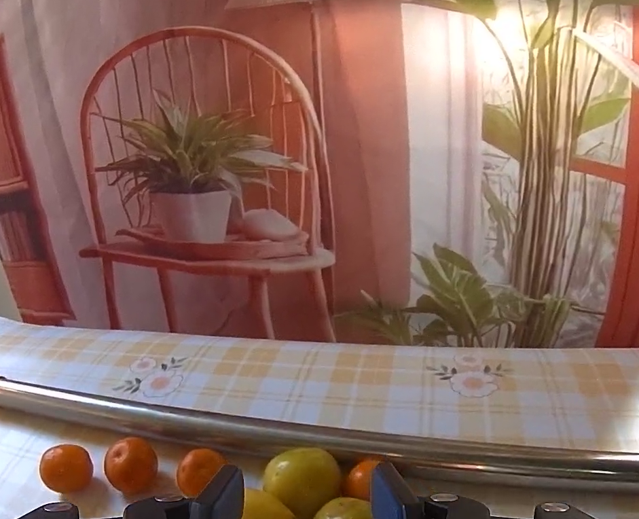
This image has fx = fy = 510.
Question: Would you say pixel (185, 123) is behind pixel (470, 400), depth-wise, from the camera's view?
Answer: Yes

Question: What's the z-distance of pixel (377, 22) from the camera? A rough figure will do. Use a full sentence.
Answer: From where the picture was taken, pixel (377, 22) is about 571 millimetres away.

Question: I'm checking: pixel (294, 311) further than 600 millimetres from the camera?
Answer: Yes

Question: dist pixel (294, 311) to pixel (601, 320)? A rough figure will do. Use a full sentence.
Answer: The straight-line distance between pixel (294, 311) and pixel (601, 320) is 457 millimetres.

